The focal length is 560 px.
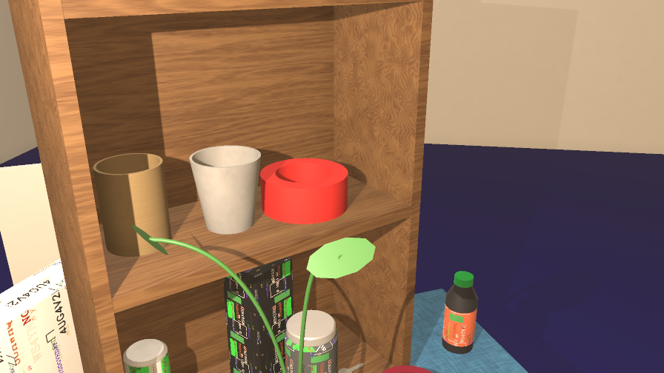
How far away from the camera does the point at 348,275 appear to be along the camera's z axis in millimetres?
926

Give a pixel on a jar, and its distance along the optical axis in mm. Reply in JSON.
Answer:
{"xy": [314, 343], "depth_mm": 758}

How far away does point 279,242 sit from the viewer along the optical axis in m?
0.658

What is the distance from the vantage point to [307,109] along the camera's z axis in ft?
2.726

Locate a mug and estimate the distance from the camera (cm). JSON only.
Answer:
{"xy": [132, 202], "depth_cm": 60.3}

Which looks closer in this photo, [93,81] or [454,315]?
[93,81]

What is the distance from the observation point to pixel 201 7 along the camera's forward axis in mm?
510

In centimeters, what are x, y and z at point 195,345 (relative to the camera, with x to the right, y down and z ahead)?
(-20.5, 23.9, 84.3)

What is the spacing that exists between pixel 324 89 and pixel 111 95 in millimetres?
307

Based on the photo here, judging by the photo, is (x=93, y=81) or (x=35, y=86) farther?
(x=93, y=81)

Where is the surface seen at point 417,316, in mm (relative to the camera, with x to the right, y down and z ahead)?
(156, 237, 1024)

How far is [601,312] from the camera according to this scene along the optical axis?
2075mm

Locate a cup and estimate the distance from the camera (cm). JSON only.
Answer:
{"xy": [227, 186], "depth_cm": 64.5}

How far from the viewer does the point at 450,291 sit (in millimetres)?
910

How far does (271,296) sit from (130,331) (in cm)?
20.0

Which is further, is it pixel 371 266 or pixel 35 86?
pixel 371 266

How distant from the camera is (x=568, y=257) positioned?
2466mm

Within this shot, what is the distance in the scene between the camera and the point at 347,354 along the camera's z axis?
0.898 m

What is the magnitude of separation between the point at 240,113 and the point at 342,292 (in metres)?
0.366

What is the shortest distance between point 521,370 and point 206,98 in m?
0.636
